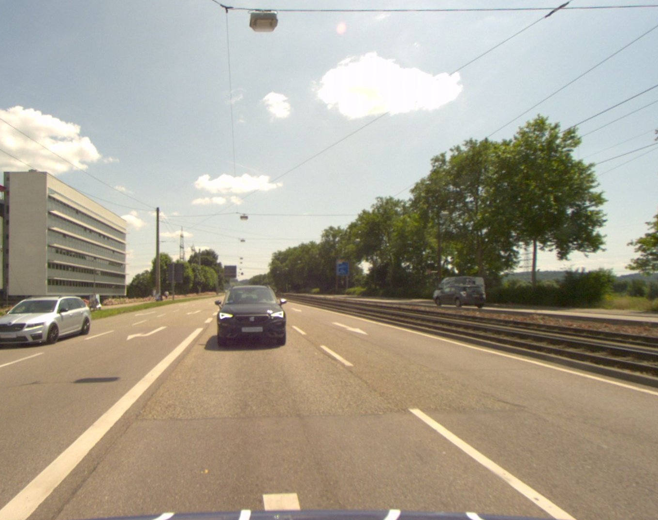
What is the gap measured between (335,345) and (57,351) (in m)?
7.77

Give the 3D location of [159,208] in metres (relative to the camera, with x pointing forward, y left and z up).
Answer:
(51.53, 21.10, 6.37)

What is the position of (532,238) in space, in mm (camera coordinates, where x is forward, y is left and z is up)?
(45460, -17998, 1745)

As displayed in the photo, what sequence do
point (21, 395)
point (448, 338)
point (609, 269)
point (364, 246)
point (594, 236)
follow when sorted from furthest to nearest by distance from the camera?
point (364, 246) > point (594, 236) > point (609, 269) > point (448, 338) > point (21, 395)

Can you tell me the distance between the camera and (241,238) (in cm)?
6053

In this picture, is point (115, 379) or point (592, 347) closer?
point (115, 379)

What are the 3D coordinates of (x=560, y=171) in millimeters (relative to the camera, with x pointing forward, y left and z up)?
(41621, -18382, 7092)

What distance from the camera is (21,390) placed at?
652 cm

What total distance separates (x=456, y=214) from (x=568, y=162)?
13024 mm

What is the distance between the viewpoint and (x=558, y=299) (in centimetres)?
4000

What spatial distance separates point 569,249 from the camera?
42.4 meters

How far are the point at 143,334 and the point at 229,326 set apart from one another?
6709 mm

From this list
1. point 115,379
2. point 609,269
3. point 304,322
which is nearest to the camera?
point 115,379

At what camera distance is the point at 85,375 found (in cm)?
775

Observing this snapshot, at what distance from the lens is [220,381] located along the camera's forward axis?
7449 mm

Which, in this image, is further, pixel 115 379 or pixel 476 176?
pixel 476 176

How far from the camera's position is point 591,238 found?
139 feet

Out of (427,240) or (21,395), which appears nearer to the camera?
(21,395)

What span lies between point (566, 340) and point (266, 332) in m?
8.99

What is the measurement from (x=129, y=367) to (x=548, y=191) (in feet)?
130

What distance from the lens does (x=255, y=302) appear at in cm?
1461

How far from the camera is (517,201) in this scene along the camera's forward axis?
4419 centimetres

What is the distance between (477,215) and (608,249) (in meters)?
12.0
